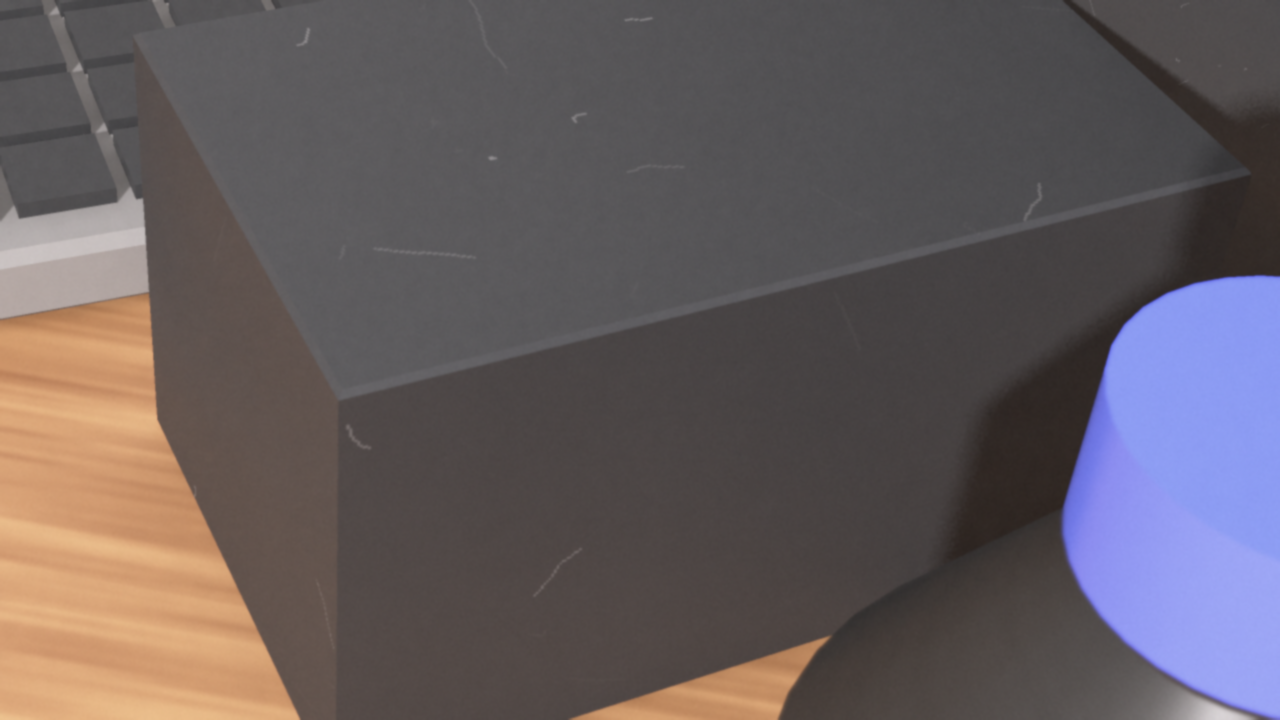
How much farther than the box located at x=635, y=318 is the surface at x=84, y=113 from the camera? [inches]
~4.5 in.

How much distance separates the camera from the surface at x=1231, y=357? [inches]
~6.0 in.

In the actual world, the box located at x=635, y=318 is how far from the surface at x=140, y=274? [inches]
~5.1 in.

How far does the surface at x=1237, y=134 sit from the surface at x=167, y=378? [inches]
~6.9 in.

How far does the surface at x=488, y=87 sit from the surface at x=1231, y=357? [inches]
~6.5 in.

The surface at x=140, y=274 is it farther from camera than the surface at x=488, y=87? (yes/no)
Yes.

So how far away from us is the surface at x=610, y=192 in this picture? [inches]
~11.3 in.

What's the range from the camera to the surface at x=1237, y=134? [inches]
~14.4 in.

